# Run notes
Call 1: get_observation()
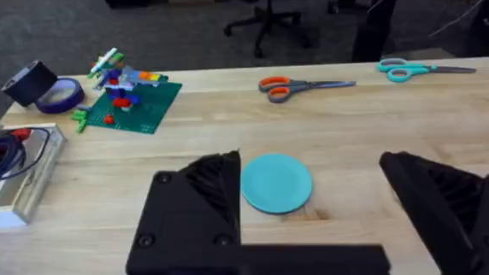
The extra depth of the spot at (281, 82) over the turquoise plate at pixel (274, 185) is 0.180 m.
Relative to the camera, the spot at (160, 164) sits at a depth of 0.543 m.
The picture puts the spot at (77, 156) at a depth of 0.562 m.
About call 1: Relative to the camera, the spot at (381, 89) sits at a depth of 0.665 m.
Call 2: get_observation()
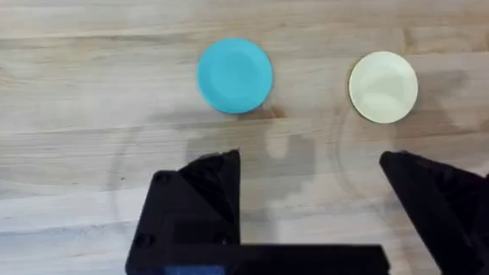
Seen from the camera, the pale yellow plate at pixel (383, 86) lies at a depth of 0.502 m.
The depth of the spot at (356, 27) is 0.502 m.
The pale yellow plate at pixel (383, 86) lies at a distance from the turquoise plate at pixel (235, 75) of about 0.239 m.
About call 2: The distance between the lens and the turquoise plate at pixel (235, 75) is 0.473 m.
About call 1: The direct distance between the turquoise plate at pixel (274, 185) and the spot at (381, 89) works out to 0.342 m.
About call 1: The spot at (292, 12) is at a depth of 2.735 m.
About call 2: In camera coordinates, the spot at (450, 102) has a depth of 0.518 m.
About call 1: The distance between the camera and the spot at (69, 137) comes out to 0.595 m.
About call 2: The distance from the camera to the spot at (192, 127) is 0.469 m.
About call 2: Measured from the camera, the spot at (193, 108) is 0.470 m away.
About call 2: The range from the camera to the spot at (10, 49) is 0.441 m.
